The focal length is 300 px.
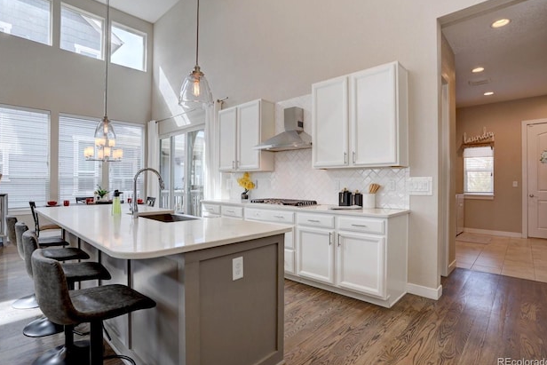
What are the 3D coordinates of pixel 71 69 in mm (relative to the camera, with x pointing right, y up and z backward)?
(-4253, 2375, -6233)

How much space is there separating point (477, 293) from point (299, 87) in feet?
10.6

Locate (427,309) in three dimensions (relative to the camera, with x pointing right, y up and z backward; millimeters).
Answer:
(1430, -1178, -2799)

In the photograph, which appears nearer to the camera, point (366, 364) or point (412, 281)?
point (366, 364)

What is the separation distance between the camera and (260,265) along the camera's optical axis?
1835mm

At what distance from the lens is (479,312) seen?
107 inches

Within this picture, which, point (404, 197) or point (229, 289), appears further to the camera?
point (404, 197)

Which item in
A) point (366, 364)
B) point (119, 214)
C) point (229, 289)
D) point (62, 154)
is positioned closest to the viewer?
point (229, 289)

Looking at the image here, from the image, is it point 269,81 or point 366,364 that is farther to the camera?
point 269,81

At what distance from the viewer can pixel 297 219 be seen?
11.1ft

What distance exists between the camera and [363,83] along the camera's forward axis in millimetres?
3128

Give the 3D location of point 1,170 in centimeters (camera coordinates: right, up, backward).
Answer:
(-502, 21, -546)

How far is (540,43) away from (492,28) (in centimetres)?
101

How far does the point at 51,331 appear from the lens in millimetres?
2347

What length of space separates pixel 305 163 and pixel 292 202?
64 cm

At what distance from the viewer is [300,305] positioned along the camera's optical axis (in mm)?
2890

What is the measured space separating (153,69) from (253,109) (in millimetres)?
4598

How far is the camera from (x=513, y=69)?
488cm

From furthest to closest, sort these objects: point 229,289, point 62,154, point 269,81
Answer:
1. point 62,154
2. point 269,81
3. point 229,289

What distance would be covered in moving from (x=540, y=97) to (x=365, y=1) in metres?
5.16

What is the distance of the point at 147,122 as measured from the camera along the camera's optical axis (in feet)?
24.4

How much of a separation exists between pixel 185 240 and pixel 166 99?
633 centimetres

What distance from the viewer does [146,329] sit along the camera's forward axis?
1783mm
